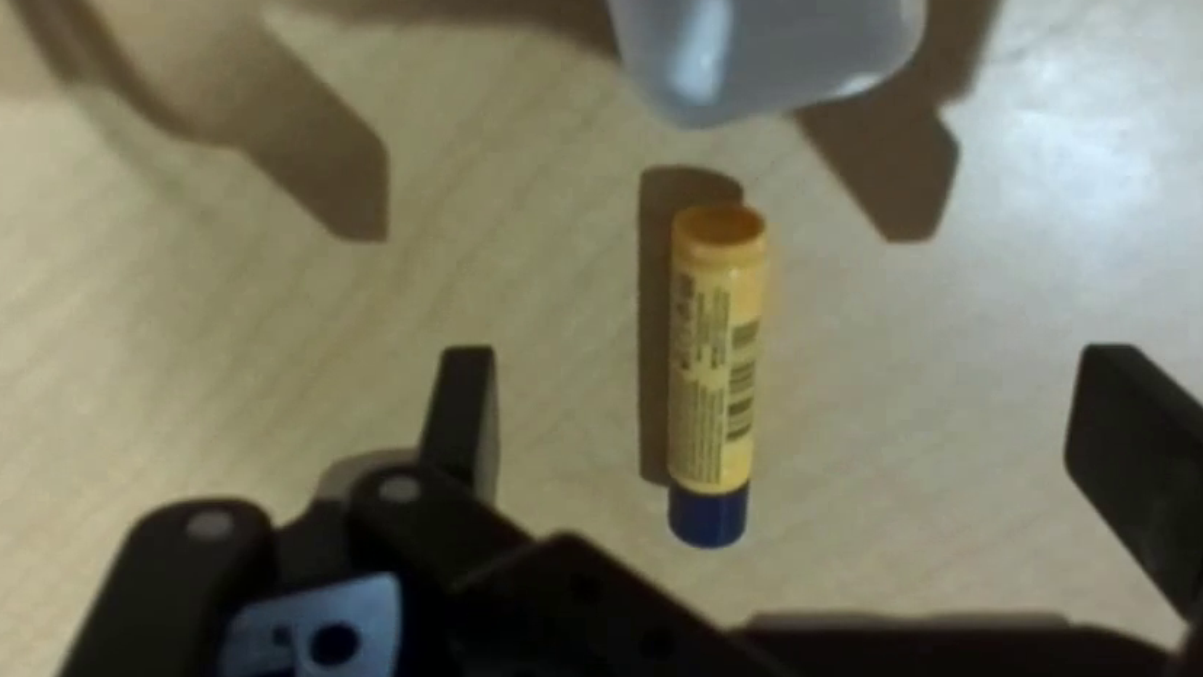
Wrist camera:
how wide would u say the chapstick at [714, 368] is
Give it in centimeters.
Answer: 1.6
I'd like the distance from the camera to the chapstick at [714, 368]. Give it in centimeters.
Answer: 18.8
